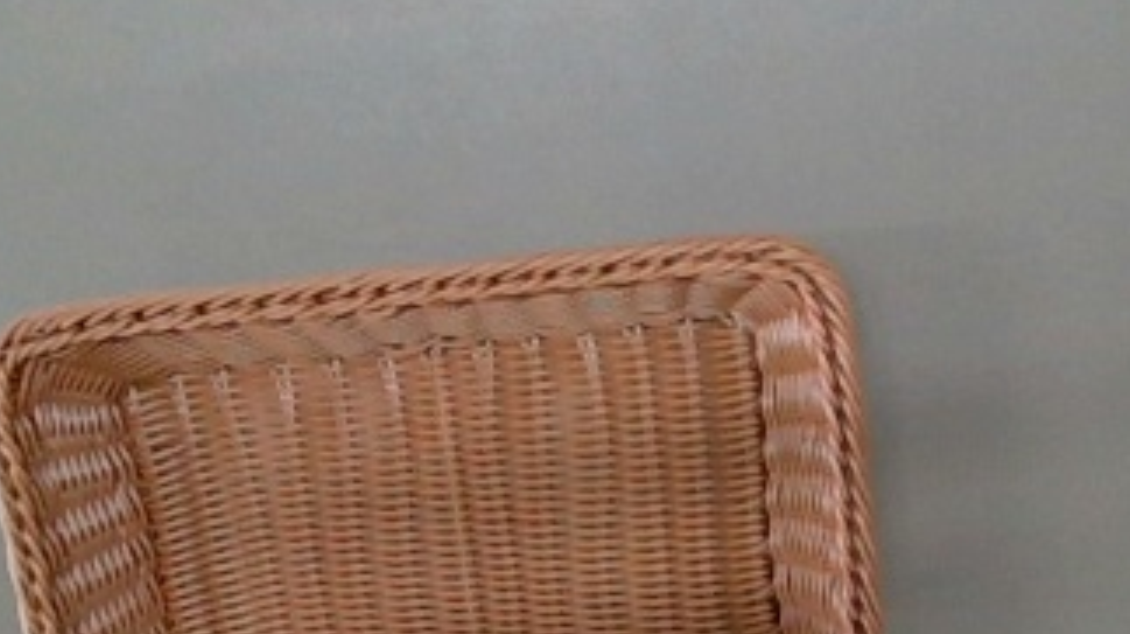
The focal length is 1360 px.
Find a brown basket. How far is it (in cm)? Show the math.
Location: (827, 502)
Edges: (19, 606), (872, 521)
Span in the image = sqrt((872 - 19)**2 + (606 - 521)**2) = 857 px
True span ~ 34.3 cm
Depth = focal length * true span / span in the image = 1360 * 34.3 / 857 = 54.4 cm
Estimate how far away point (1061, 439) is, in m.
0.576
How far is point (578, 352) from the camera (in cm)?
57.4
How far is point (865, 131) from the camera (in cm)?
55.1
